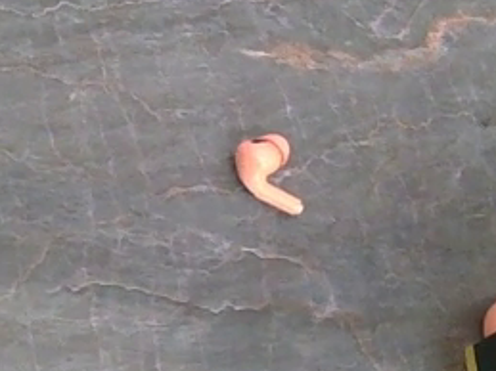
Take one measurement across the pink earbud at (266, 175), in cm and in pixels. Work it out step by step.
Physical span ≈ 2.5 cm
Opposite edges: (257, 138), (274, 207)
Apparent span = √((274 − 257)² + (207 − 138)²) = 71 px
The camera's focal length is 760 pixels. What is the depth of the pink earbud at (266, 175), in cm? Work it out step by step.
Depth = focal length × physical span ÷ apparent span = 760 × 2.5 ÷ 71 = 26.8 cm
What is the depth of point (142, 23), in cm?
27.3
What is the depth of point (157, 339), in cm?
24.8
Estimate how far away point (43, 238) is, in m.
0.240
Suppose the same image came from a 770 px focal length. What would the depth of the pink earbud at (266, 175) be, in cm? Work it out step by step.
Depth = focal length × physical span ÷ apparent span = 770 × 2.5 ÷ 71 = 27.1 cm
